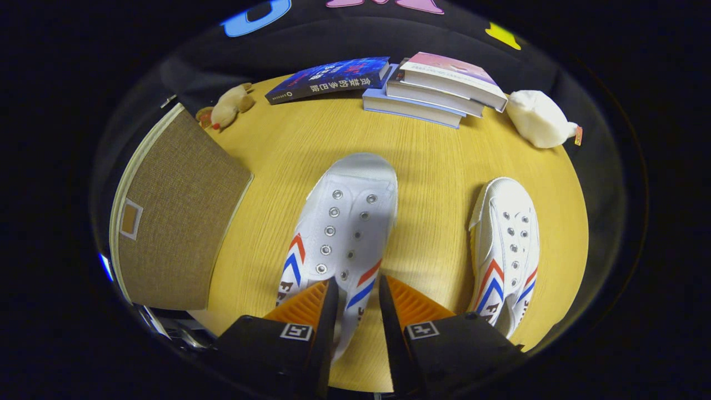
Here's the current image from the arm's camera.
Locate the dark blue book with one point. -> column 327, row 77
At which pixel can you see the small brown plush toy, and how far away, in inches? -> column 231, row 105, 12 inches
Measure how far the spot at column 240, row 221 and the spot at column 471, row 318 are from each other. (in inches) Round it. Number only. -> 11
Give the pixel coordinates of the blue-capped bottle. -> Blue-capped bottle not visible.
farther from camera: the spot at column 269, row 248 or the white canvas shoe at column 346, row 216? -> spot at column 269, row 248
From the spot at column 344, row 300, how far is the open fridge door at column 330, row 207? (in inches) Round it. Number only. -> Not in this picture.
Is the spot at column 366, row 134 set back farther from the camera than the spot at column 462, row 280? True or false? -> True.
